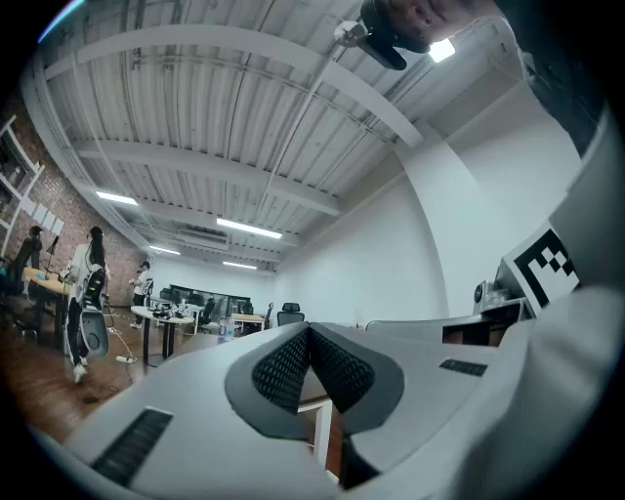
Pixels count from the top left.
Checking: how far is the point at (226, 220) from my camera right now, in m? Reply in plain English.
The point at (226, 220) sits about 2.28 metres away.
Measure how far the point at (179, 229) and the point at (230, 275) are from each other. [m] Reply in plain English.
About 2.35 metres, straight-line.
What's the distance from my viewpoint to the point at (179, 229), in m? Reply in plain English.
Roughly 3.23 metres.
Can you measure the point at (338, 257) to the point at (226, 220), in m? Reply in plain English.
approx 2.08 metres
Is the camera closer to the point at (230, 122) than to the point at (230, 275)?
yes
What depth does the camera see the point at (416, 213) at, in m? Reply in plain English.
Its depth is about 1.49 metres.
